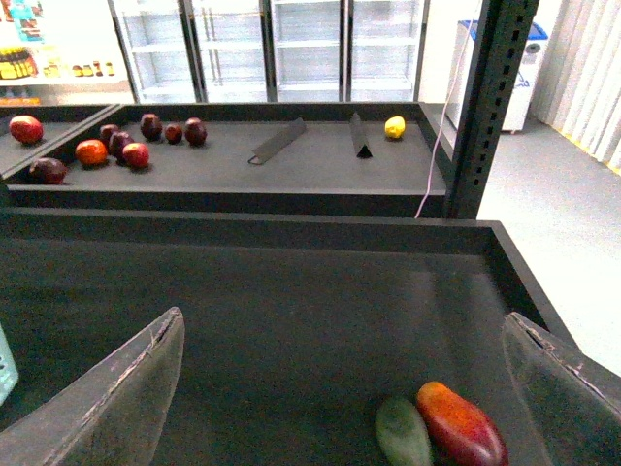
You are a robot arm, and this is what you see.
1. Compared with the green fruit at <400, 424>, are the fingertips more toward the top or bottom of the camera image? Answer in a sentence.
The fingertips are closer to the top edge than the green fruit at <400, 424>.
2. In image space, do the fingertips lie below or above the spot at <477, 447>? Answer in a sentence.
The fingertips appear above the spot at <477, 447> in the shot.
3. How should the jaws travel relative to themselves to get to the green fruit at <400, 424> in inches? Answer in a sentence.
The three-part move needed to put the fingertips on the green fruit at <400, 424> is 3.7 inches right, 13.3 inches down and 7.9 inches forward.
